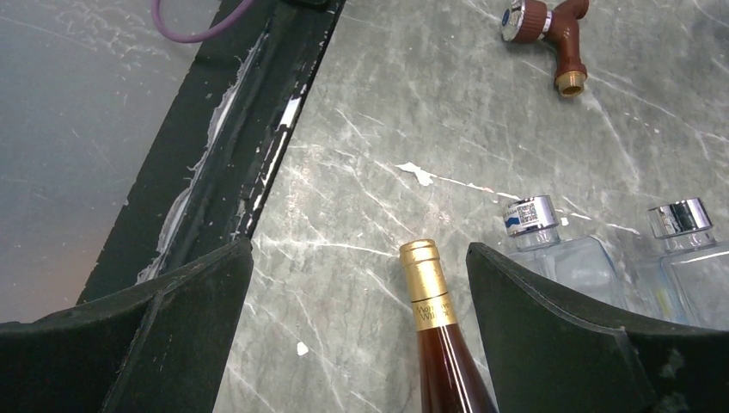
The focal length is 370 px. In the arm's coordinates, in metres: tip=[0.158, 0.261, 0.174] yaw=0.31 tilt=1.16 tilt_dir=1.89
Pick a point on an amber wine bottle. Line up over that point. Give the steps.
Amber wine bottle: pixel (454, 393)
Spot straight below the gripper: (369, 284)
Gap right in the image ≈ 0.057 m
Gap up in the image ≈ -0.073 m
Image right, in the arm's axes = (cos(yaw), sin(yaw)) = (cos(0.31), sin(0.31)) = (0.952, 0.305)
Image up, in the arm's axes = (-sin(yaw), cos(yaw)) = (-0.305, 0.952)
Move = gap right * image right + gap up * image up = 0.057 * (0.952, 0.305) + (-0.073) * (-0.305, 0.952) = (0.077, -0.052) m
New position = tip + move = (0.158, 0.261) + (0.077, -0.052) = (0.235, 0.209) m
Length of the move = sqrt(0.077^2 + (-0.052)^2) = 0.093 m
Lined up before moving (within 0.02 m)? 0.093 >= 0.02, so no
